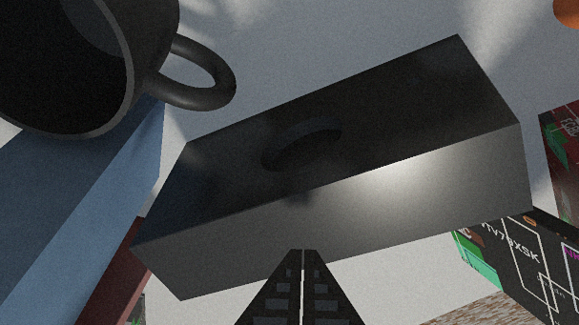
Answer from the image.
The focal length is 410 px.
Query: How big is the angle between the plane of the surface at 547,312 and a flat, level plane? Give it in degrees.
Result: 62
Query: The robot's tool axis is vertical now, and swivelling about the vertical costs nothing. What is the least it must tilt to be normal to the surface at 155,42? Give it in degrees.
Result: 88
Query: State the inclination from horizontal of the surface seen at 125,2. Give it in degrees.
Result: 89
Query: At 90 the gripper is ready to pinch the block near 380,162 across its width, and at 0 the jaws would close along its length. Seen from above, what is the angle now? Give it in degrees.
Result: 26
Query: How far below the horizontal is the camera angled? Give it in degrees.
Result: 56
